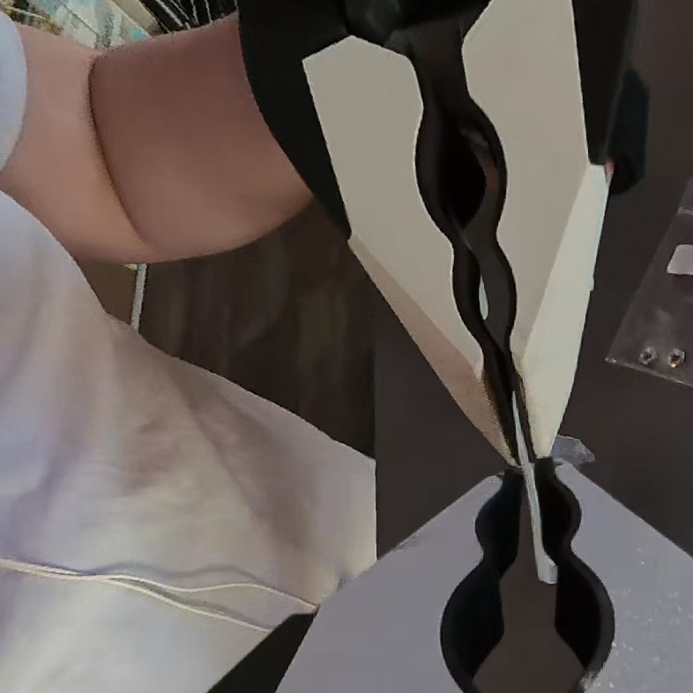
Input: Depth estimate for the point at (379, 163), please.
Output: 17.9 cm.
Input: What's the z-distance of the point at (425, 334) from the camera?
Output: 17.2 cm.
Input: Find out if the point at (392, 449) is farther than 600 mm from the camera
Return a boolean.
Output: False
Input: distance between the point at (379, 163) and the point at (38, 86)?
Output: 29.2 cm.
